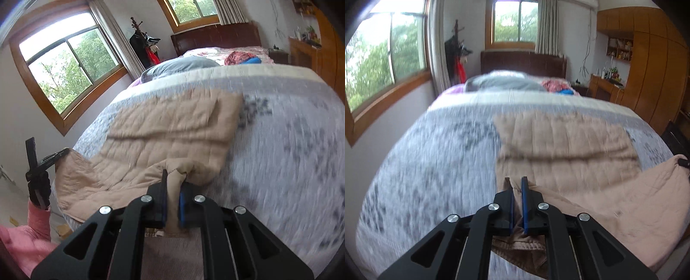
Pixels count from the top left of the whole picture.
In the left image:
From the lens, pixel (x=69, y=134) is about 1.22m away.
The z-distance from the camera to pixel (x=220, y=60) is 1.49m.
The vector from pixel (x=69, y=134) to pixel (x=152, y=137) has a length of 1.43m.
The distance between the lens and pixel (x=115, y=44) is 1.52m.
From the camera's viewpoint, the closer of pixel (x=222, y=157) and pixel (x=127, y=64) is pixel (x=222, y=157).
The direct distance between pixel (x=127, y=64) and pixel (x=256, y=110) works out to 2.11m.
